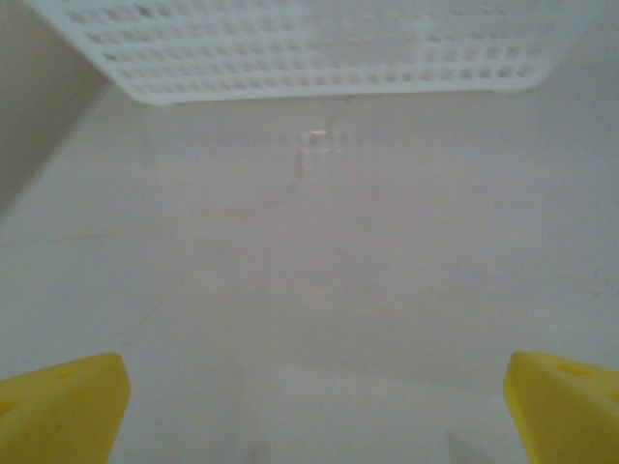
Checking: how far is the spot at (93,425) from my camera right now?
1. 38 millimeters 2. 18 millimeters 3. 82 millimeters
3
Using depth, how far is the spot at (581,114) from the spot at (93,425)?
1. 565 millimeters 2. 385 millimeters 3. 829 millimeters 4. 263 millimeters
4
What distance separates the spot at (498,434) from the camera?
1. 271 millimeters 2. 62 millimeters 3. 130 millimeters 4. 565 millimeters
3
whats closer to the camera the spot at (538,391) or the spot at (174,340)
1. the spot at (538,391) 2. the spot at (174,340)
1
